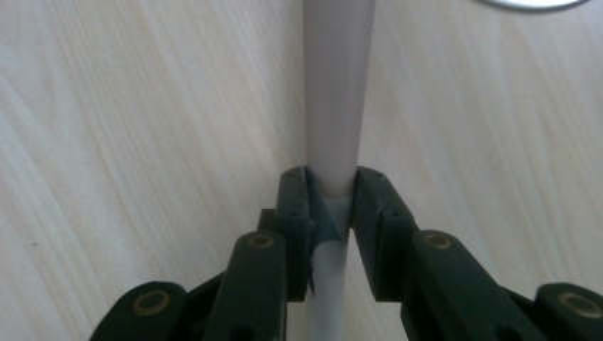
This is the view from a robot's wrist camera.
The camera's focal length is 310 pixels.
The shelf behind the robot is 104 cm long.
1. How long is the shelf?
104 cm
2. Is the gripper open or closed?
Closed around an object
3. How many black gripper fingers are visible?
Two
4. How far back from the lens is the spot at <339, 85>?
3.3 inches
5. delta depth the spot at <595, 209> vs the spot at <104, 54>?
1.1 inches
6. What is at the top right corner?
It is the curved edge of a shiny, silver-coloured object.
